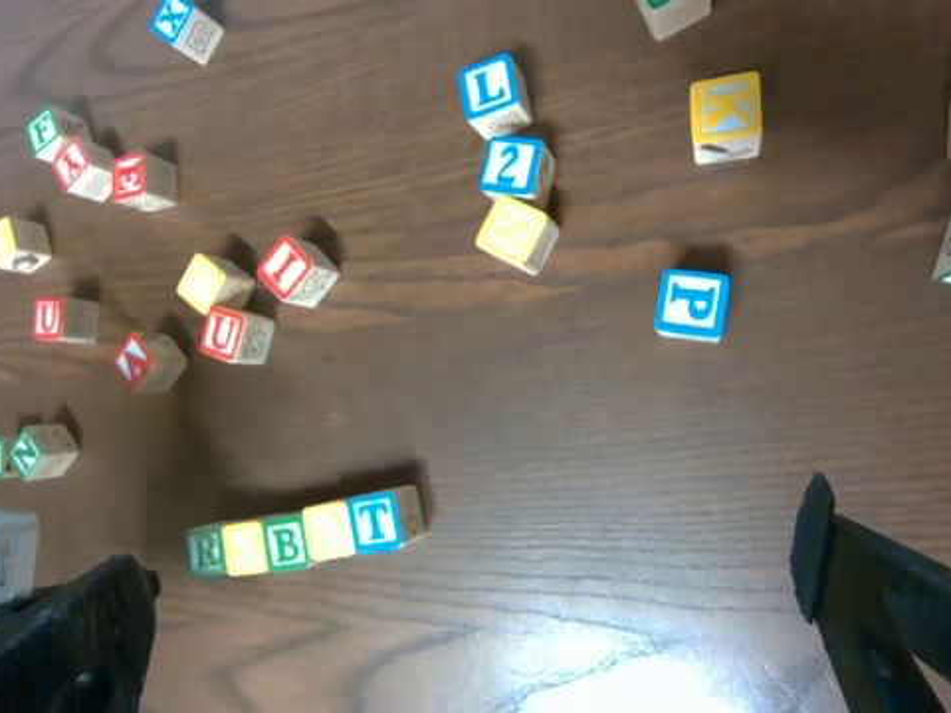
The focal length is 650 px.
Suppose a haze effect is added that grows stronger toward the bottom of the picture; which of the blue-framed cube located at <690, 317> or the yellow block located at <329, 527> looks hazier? the yellow block
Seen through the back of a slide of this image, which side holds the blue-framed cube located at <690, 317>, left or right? left
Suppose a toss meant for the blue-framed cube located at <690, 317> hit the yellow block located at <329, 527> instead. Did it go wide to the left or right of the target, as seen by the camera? left
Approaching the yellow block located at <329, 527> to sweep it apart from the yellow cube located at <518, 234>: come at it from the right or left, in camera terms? right
